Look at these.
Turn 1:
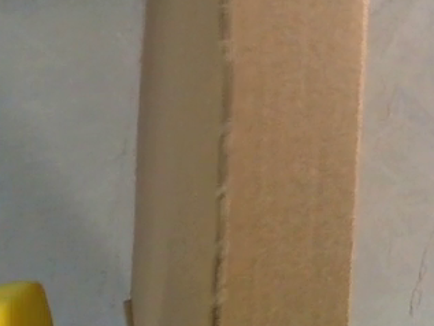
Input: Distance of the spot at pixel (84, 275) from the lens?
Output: Seen from the camera, the spot at pixel (84, 275) lies at a depth of 285 millimetres.
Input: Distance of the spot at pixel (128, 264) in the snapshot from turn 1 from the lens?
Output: The z-distance from the camera to the spot at pixel (128, 264) in the snapshot from turn 1 is 281 millimetres.
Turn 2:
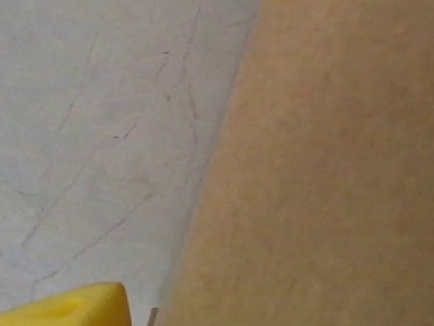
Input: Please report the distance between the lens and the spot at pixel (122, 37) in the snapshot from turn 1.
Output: By my estimate, the spot at pixel (122, 37) in the snapshot from turn 1 is 287 millimetres from the camera.
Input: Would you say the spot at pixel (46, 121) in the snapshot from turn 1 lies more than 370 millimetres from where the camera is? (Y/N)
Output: N
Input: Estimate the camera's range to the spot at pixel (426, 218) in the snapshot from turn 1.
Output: The depth of the spot at pixel (426, 218) in the snapshot from turn 1 is 261 millimetres.
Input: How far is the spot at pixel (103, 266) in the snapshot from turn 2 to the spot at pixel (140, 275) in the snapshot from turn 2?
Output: A straight line from the spot at pixel (103, 266) in the snapshot from turn 2 to the spot at pixel (140, 275) in the snapshot from turn 2 would be 15 millimetres long.
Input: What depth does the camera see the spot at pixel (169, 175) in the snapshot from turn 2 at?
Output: The depth of the spot at pixel (169, 175) in the snapshot from turn 2 is 211 millimetres.
